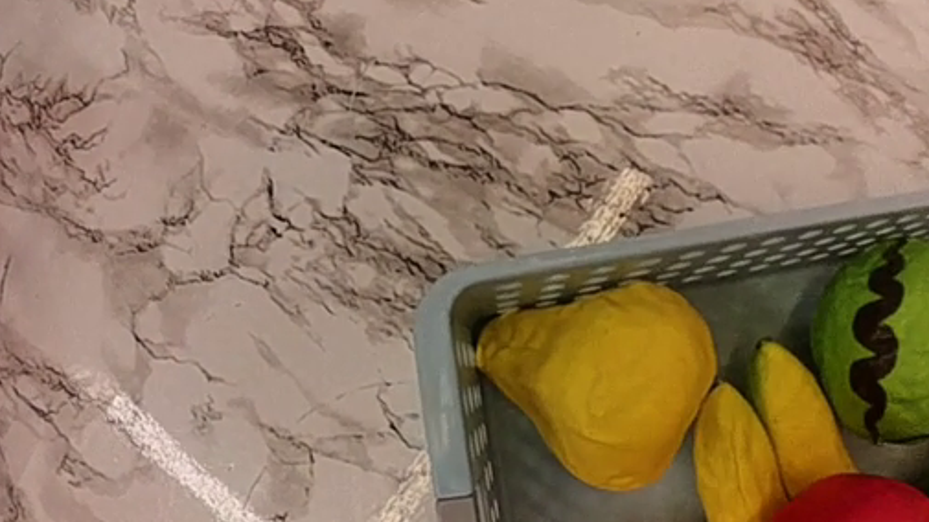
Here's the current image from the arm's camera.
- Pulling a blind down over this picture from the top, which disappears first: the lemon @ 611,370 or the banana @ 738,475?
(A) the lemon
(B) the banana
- (A) the lemon
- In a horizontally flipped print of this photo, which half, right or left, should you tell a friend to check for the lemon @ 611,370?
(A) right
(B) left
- (B) left
